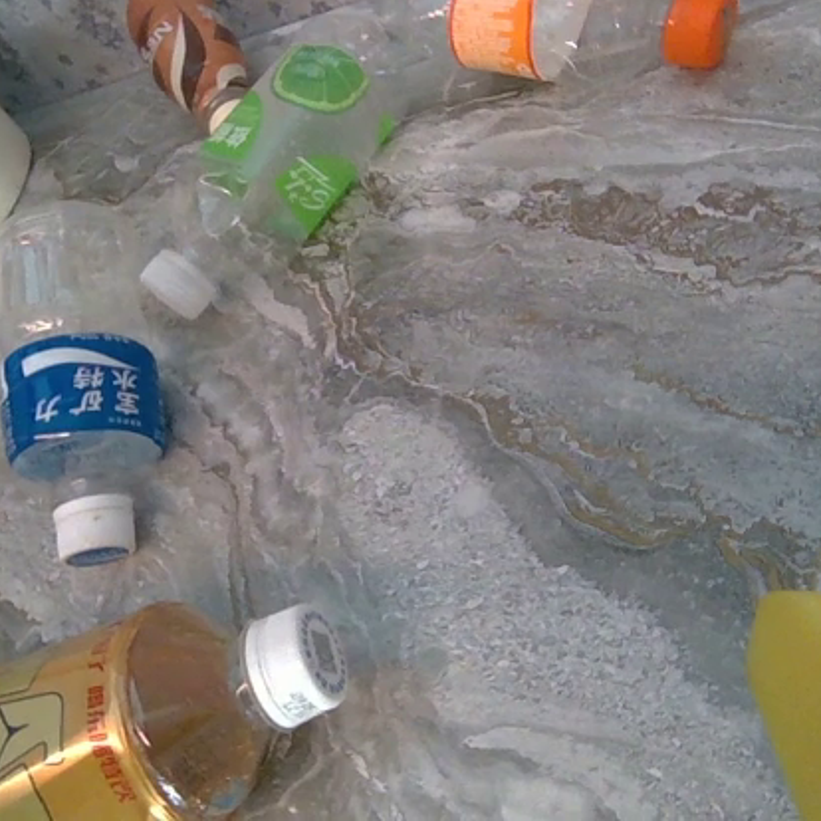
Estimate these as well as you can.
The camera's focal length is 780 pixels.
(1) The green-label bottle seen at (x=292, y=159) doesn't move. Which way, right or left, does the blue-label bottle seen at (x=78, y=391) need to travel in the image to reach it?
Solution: Right
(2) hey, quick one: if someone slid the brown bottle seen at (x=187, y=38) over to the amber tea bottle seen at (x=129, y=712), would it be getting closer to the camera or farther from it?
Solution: Closer
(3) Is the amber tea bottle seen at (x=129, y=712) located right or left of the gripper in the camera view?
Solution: Left
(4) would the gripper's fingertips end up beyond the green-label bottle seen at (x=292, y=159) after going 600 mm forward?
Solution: Yes
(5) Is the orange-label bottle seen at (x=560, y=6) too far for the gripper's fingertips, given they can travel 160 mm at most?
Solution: Yes
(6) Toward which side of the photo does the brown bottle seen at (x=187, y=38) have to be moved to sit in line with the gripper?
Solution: Right
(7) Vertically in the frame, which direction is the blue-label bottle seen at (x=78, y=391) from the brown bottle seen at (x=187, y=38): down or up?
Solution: Down
